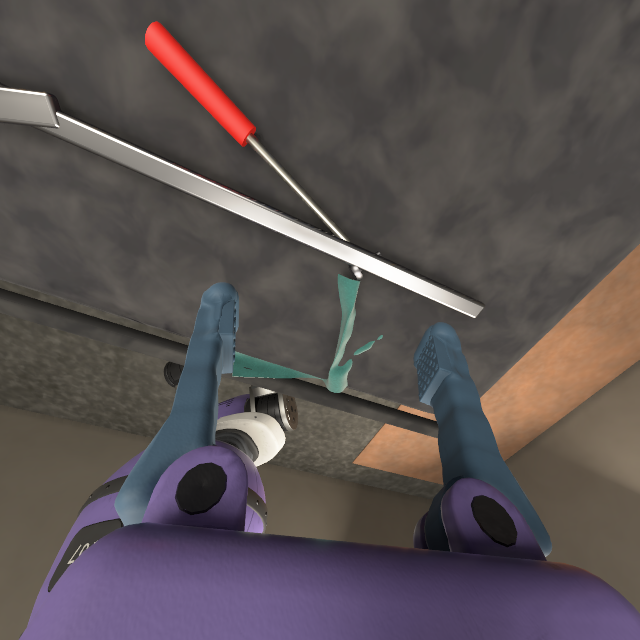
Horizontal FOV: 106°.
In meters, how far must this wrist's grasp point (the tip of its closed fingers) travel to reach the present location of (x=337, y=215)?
0.142

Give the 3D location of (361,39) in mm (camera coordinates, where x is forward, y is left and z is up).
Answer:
(176, -30, 204)

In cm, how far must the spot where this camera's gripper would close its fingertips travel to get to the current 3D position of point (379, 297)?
15.6

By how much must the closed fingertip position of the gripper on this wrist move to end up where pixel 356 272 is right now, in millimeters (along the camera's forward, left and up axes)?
(110, -30, 51)

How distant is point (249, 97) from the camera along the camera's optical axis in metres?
0.190

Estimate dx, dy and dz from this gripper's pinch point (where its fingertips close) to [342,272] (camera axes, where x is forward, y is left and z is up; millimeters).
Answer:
(125, -17, 54)

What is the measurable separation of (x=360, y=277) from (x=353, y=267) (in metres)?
0.013

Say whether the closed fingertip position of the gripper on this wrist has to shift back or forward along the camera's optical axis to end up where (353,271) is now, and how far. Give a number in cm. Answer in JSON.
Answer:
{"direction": "forward", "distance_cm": 11.1}

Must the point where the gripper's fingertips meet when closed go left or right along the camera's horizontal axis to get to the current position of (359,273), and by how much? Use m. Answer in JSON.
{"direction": "right", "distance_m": 0.033}

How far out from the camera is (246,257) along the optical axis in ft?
0.821

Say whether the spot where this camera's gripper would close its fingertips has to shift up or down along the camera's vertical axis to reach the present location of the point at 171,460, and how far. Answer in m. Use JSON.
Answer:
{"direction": "down", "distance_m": 0.029}

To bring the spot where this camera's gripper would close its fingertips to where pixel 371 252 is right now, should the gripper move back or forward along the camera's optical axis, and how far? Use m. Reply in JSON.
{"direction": "forward", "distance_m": 0.106}

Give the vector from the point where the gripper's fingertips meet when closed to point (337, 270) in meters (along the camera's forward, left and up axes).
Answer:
(0.124, -0.012, 0.056)

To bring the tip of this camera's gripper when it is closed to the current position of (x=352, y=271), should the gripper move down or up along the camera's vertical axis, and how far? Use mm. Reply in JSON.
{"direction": "up", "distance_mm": 52}

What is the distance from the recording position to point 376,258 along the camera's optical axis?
0.241 metres

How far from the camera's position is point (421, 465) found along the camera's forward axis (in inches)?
75.36

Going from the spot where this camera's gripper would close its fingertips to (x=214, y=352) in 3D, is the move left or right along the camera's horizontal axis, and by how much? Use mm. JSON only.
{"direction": "left", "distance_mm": 45}

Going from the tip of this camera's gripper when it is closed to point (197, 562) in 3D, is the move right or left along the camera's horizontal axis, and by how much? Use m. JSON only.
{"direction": "left", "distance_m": 0.023}
